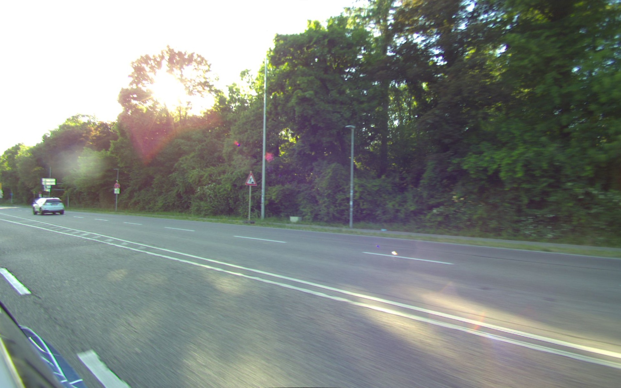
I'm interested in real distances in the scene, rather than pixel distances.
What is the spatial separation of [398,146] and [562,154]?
1426 cm

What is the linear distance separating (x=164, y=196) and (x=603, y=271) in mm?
35229

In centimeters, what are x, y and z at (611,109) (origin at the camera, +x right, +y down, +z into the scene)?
(1234, -328, 1300)

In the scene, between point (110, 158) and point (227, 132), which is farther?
point (110, 158)

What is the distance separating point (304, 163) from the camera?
2199cm

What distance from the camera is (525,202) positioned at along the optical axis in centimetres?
1274

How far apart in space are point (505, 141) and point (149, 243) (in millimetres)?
14929

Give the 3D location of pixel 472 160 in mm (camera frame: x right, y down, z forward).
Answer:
(7061, -1319, 13646)

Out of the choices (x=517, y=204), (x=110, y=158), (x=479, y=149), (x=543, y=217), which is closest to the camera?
(x=543, y=217)

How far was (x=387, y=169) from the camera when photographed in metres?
25.3

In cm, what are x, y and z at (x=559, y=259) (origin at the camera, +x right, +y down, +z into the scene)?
(599, 154, 764)

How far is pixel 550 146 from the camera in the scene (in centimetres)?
1201

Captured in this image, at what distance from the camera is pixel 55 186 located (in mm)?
57769

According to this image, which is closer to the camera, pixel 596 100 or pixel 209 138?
pixel 596 100

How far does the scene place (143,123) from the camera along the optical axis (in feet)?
111

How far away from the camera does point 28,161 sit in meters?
68.4

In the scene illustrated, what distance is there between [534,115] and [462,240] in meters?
8.38

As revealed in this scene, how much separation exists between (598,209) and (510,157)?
129 inches

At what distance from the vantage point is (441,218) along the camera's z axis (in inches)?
584

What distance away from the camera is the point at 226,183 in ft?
93.1

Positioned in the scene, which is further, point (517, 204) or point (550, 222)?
point (517, 204)

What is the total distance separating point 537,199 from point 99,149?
171ft

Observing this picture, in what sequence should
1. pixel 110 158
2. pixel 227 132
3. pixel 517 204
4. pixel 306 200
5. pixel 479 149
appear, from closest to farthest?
pixel 517 204
pixel 479 149
pixel 306 200
pixel 227 132
pixel 110 158
